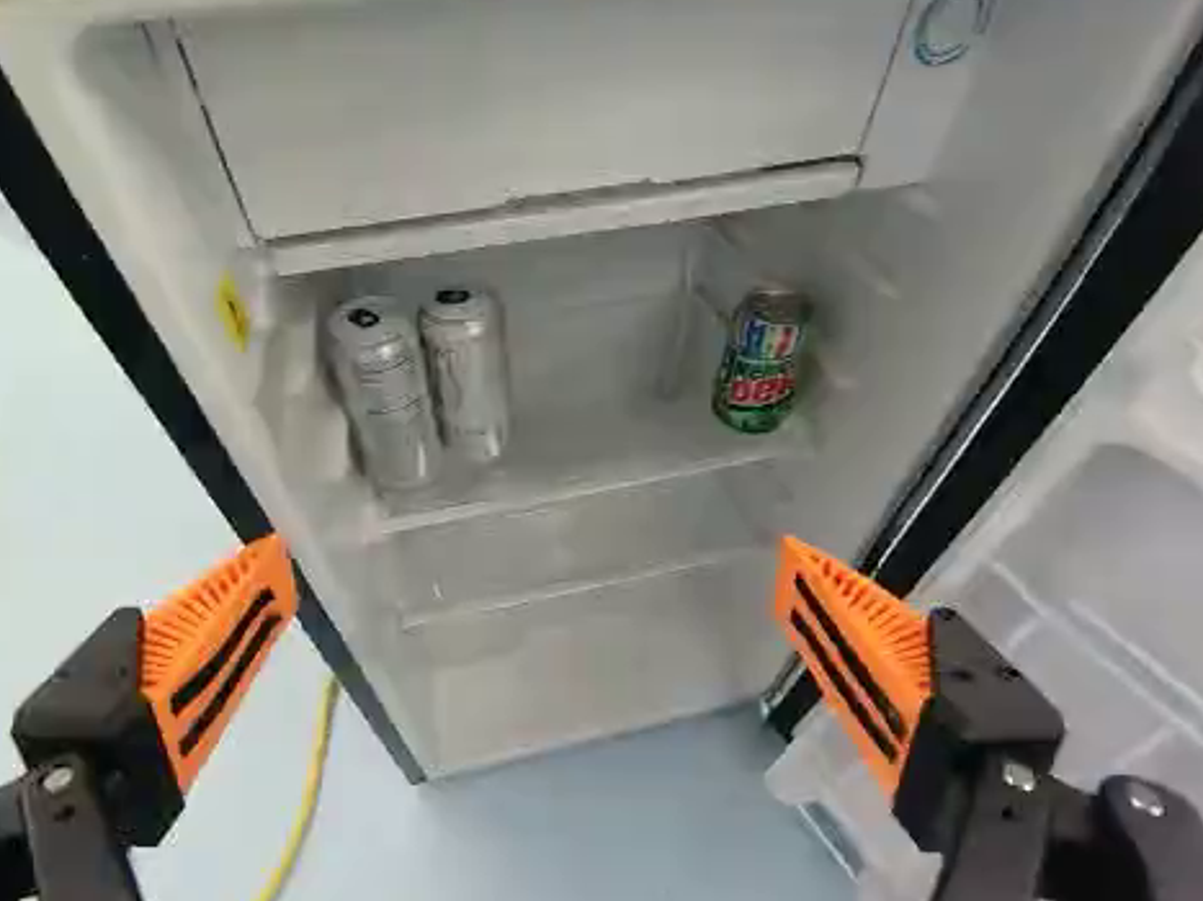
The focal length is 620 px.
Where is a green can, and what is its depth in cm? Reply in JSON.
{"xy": [761, 361], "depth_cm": 47.9}
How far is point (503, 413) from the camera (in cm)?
50.6
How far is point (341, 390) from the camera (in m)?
0.434
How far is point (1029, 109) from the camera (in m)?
0.299
